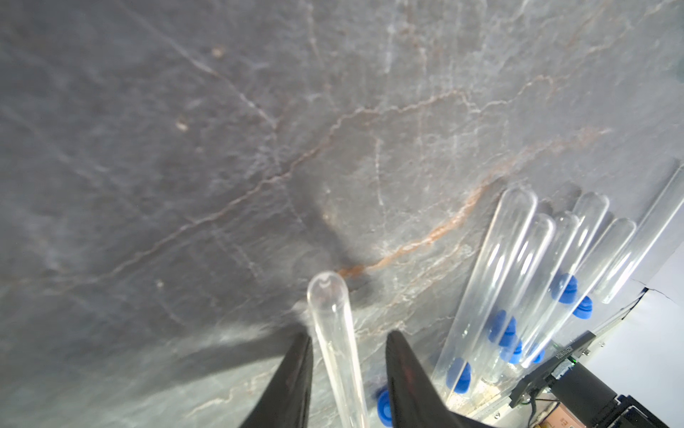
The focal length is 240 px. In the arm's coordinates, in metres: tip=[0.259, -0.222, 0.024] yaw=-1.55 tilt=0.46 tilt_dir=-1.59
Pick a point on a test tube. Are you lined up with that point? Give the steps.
Test tube: at (328, 293)
Spot straight below the gripper: (340, 337)
Offset right in the picture ≈ -0.004 m
Offset up in the picture ≈ 0.024 m
Picture right, in the arm's axes = (cos(yaw), sin(yaw)) = (cos(-1.55), sin(-1.55)) = (0.021, -1.000)
Picture up, in the arm's axes = (-sin(yaw), cos(yaw)) = (1.000, 0.021)
Move = offset right * picture right + offset up * picture up = -0.004 * (0.021, -1.000) + 0.024 * (1.000, 0.021) = (0.024, 0.005) m
New position = tip + move = (0.259, -0.222) + (0.024, 0.005) = (0.283, -0.217) m
Length of the move = sqrt(0.024^2 + 0.005^2) = 0.025 m
Lined up (within 0.02 m)? 0.025 >= 0.02, so no
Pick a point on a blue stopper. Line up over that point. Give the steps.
Blue stopper: at (583, 312)
Spot straight below the gripper: (340, 337)
Offset right in the picture ≈ 0.266 m
Offset up in the picture ≈ -0.112 m, after correcting for the viewing angle (in raw pixels, the point is above the landing spot)
Picture right, in the arm's axes = (cos(yaw), sin(yaw)) = (cos(-1.55), sin(-1.55)) = (0.021, -1.000)
Picture up, in the arm's axes = (-sin(yaw), cos(yaw)) = (1.000, 0.021)
Move = offset right * picture right + offset up * picture up = 0.266 * (0.021, -1.000) + (-0.112) * (1.000, 0.021) = (-0.106, -0.268) m
New position = tip + move = (0.259, -0.222) + (-0.106, -0.268) = (0.153, -0.490) m
Length of the move = sqrt((-0.106)^2 + (-0.268)^2) = 0.288 m
Lined up before the move (within 0.02 m)? 0.288 >= 0.02, so no
